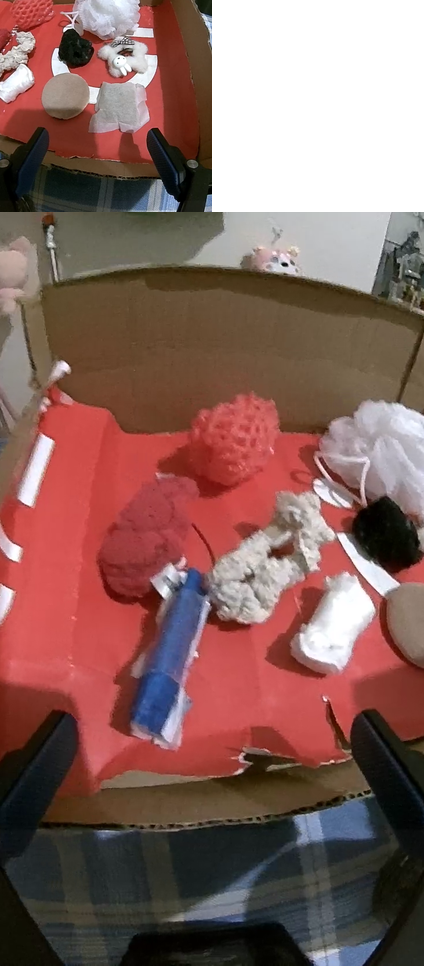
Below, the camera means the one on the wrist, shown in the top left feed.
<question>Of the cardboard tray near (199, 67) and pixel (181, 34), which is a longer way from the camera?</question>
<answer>pixel (181, 34)</answer>
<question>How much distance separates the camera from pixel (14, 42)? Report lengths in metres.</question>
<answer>0.23 m</answer>
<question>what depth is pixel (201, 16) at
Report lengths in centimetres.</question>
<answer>12 cm</answer>
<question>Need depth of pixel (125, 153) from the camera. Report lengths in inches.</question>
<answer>6 in</answer>
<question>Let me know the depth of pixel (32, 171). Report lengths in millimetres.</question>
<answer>80 mm</answer>
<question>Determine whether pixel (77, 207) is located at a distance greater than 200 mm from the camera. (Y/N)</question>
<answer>N</answer>
